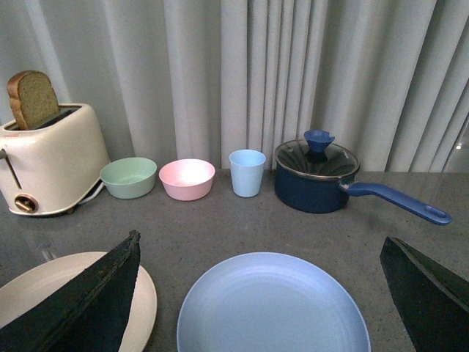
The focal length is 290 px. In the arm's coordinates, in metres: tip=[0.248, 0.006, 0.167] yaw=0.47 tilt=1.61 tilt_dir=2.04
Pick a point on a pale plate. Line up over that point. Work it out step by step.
Pale plate: at (272, 302)
Where the gripper would land: below the picture
Gap right in the picture ≈ 0.036 m
Gap up in the picture ≈ 0.193 m
Picture right, in the arm's axes = (cos(yaw), sin(yaw)) = (cos(0.47), sin(0.47)) = (0.892, 0.453)
Picture up, in the arm's axes = (-sin(yaw), cos(yaw)) = (-0.453, 0.892)
Move = gap right × picture right + gap up × picture up = 0.036 × (0.892, 0.453) + 0.193 × (-0.453, 0.892) = (-0.055, 0.188) m
Target = tip + move = (0.248, 0.006) + (-0.055, 0.188) = (0.193, 0.194) m
Distance to move = √((-0.055)² + 0.188²) = 0.196 m
Lined up before moving (within 0.02 m)? 0.196 ≥ 0.02, so no
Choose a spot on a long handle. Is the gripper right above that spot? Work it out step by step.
Long handle: at (423, 210)
Where the gripper would land: below the picture
Gap right in the picture ≈ 0.266 m
Gap up in the picture ≈ 0.281 m
Picture right, in the arm's axes = (cos(yaw), sin(yaw)) = (cos(0.47), sin(0.47)) = (0.892, 0.453)
Picture up, in the arm's axes = (-sin(yaw), cos(yaw)) = (-0.453, 0.892)
Move = gap right × picture right + gap up × picture up = 0.266 × (0.892, 0.453) + 0.281 × (-0.453, 0.892) = (0.110, 0.371) m
Target = tip + move = (0.248, 0.006) + (0.110, 0.371) = (0.358, 0.377) m
Distance to move = √(0.110² + 0.371²) = 0.387 m
Lined up (within 0.02 m)? 0.387 ≥ 0.02, so no
